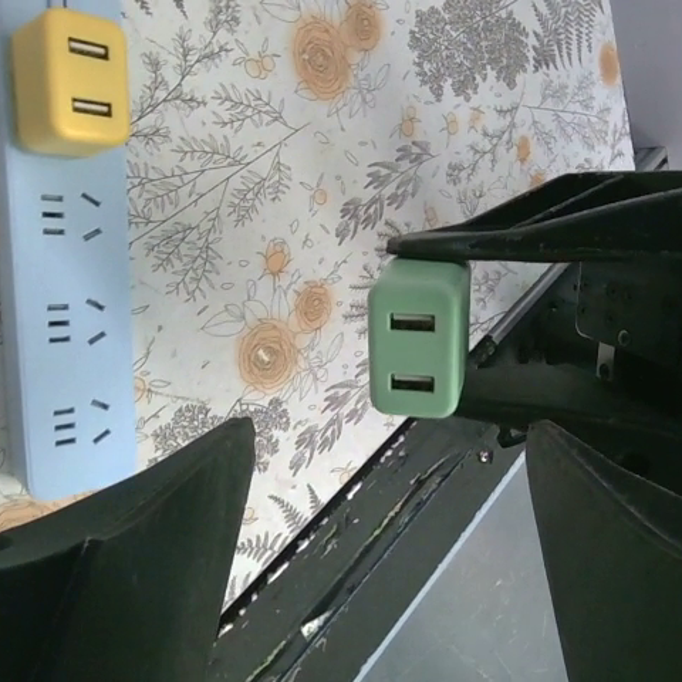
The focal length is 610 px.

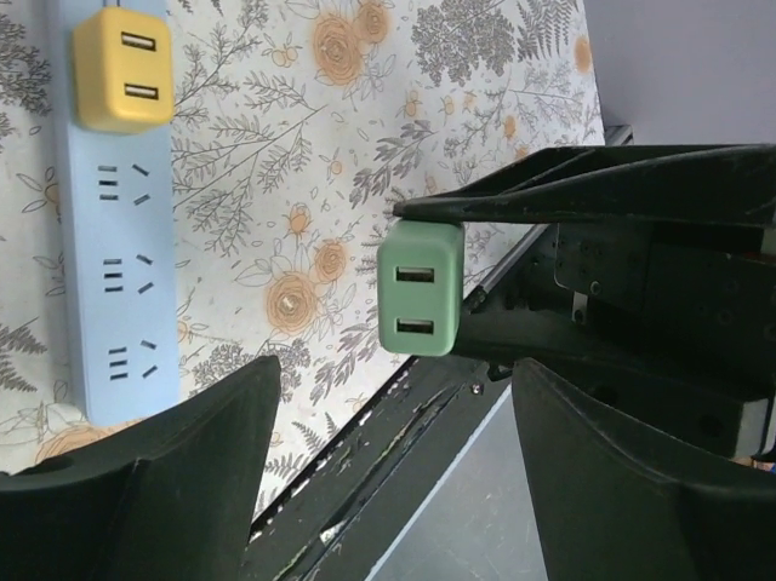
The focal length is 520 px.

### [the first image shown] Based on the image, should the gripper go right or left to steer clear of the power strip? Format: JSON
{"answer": "right"}

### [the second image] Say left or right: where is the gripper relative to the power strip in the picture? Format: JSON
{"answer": "right"}

